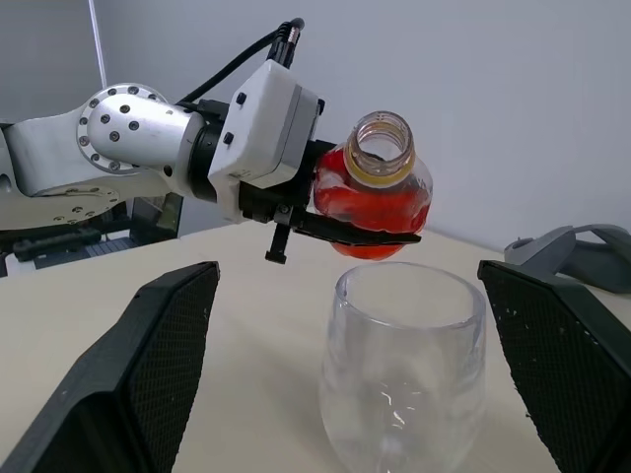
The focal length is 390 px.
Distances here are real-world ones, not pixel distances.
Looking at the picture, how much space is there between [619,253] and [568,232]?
8.9 centimetres

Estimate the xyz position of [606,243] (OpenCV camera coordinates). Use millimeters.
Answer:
(403, 10, 522)

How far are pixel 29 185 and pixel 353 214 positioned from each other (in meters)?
0.19

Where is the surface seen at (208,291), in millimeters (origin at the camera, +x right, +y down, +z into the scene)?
(-25, 13, 94)

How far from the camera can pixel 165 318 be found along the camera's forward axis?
0.224 feet

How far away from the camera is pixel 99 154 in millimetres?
225

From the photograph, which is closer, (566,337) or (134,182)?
(566,337)

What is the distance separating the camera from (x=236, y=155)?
17.4cm

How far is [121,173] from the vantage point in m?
0.23

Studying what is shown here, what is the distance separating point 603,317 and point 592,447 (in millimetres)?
22

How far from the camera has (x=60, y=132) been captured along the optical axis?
0.733 ft

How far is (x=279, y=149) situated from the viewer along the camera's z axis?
175 mm

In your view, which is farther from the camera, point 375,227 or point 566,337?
point 375,227

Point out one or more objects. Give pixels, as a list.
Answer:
- glass (405, 371)
- bottle (375, 196)

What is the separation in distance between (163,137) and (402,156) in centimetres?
13.5

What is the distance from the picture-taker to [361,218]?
0.20 meters

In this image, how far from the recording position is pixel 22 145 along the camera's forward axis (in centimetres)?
21.9

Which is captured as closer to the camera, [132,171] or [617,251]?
[132,171]
